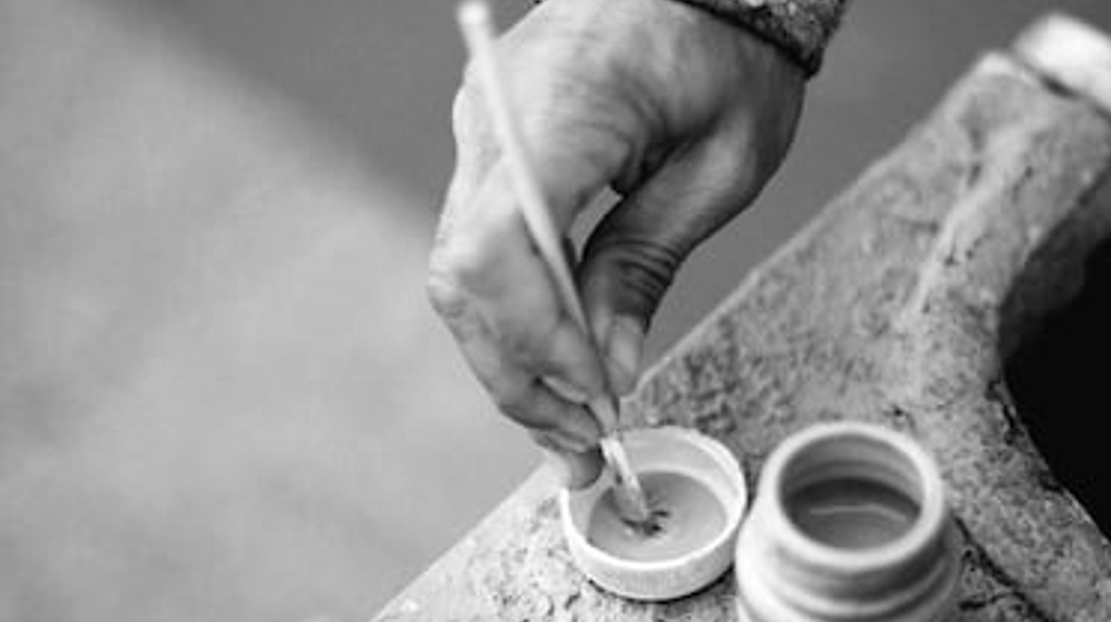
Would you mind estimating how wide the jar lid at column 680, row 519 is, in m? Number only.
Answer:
0.046
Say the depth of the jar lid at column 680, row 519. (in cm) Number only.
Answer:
70.1
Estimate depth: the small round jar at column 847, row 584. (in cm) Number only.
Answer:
60.3
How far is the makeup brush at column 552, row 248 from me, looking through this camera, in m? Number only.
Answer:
0.633
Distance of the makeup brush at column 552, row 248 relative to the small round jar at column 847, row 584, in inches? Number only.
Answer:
4.3
